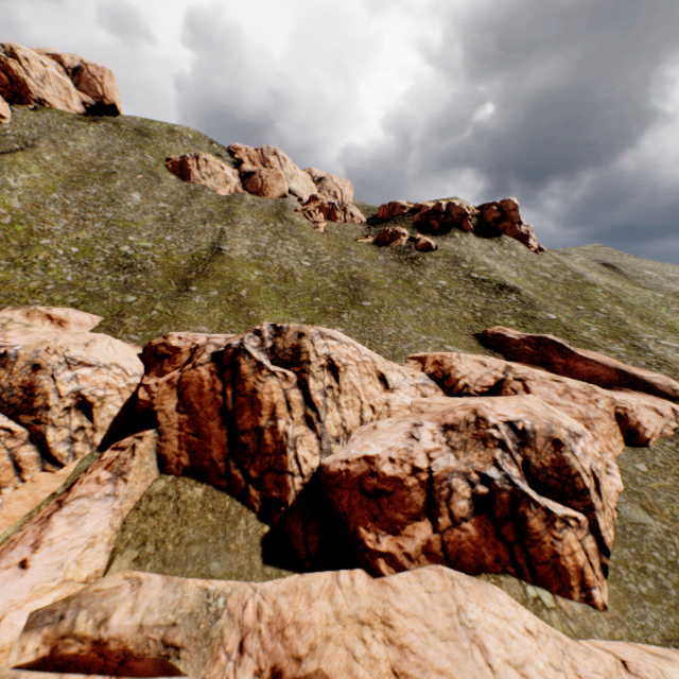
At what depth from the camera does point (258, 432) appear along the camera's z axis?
2044 cm

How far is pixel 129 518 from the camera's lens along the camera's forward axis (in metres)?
18.1

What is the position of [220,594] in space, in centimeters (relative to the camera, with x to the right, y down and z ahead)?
(-512, 1094, 1455)

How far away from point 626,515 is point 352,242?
173ft

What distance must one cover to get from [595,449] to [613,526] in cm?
437

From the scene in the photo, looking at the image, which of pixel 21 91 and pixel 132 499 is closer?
pixel 132 499

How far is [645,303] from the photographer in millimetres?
49125

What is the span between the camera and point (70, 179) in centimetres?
5616

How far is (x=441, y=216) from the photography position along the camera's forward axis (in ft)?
208

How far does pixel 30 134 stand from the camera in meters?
63.5

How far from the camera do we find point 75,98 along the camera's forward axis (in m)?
74.9

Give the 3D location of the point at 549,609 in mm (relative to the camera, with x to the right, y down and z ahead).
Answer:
(9407, 12122, 15242)

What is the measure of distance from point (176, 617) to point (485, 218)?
7365cm

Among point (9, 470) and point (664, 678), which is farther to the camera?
point (9, 470)

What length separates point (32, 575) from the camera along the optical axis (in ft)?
45.9

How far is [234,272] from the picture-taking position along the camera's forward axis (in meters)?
44.3

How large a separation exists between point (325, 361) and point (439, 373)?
35.4 feet

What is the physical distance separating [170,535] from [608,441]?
29.5 m

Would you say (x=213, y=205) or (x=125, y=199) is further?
(x=213, y=205)

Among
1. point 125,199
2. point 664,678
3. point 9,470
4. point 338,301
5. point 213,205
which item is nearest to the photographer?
point 664,678

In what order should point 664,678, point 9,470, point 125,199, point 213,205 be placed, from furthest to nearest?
1. point 213,205
2. point 125,199
3. point 9,470
4. point 664,678

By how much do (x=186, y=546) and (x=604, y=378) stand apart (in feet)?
116

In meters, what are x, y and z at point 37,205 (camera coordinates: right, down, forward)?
(-42.23, -18.78, 47.50)
